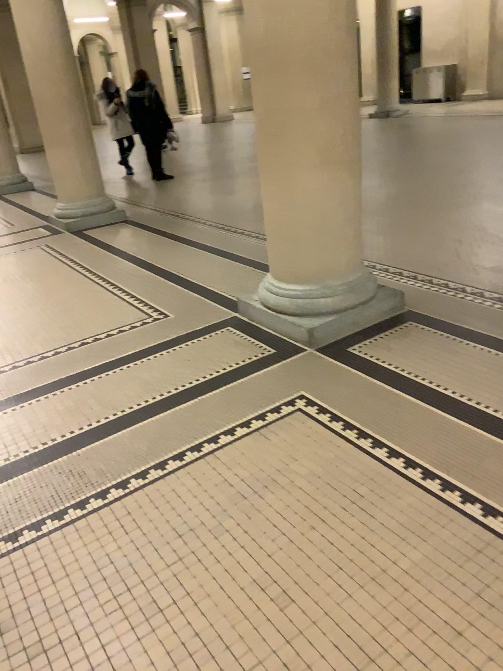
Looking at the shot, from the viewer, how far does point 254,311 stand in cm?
347

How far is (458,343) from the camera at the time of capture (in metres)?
2.84

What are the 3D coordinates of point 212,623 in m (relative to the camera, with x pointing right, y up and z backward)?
(-0.10, -0.80, -1.52)

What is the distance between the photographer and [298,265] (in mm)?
3062

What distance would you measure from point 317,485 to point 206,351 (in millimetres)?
1264

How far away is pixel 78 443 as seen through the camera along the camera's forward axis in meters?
2.38

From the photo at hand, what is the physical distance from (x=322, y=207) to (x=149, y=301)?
5.04 feet

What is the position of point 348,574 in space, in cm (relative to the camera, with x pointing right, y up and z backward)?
(28, -71, -161)

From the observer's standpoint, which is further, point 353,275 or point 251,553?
point 353,275

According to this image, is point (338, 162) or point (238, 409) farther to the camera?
point (338, 162)

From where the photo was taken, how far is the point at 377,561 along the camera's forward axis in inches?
64.5

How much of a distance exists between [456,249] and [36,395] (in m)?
3.07

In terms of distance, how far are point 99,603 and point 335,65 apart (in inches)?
95.8

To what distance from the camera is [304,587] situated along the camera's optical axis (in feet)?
5.20

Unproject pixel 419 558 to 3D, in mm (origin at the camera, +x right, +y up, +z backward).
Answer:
(495, -674, -1632)

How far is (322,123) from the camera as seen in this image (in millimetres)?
2717

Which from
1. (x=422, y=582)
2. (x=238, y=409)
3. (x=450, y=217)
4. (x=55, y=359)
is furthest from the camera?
(x=450, y=217)

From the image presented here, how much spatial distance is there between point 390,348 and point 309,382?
0.51 m

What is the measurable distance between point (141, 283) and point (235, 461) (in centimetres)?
243

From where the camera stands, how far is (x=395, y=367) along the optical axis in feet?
8.77

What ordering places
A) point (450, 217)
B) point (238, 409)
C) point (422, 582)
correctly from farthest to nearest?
1. point (450, 217)
2. point (238, 409)
3. point (422, 582)

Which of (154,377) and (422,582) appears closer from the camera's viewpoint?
(422,582)

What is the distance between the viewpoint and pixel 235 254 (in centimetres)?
468
